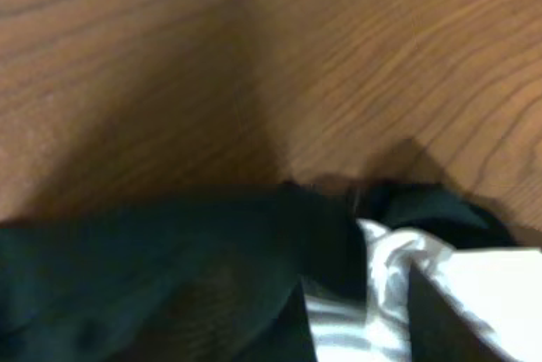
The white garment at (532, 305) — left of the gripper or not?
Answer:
Nope.
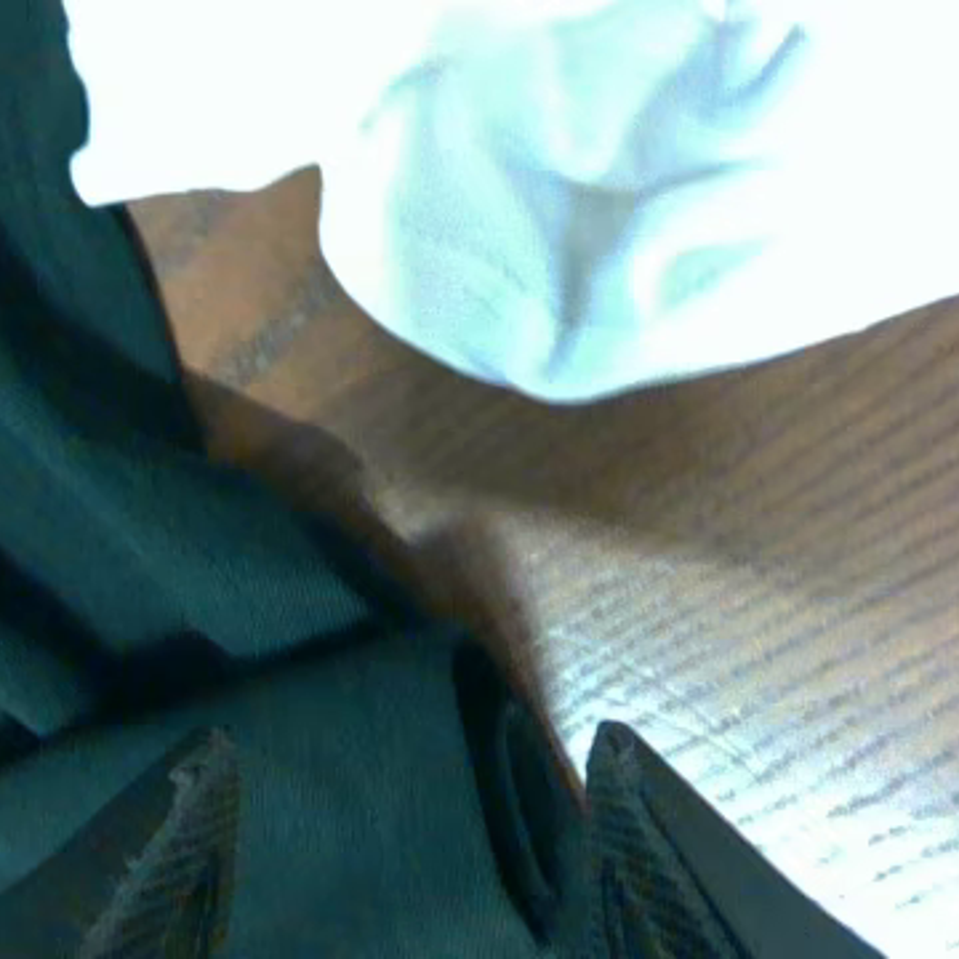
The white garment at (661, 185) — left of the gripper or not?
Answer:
Nope.
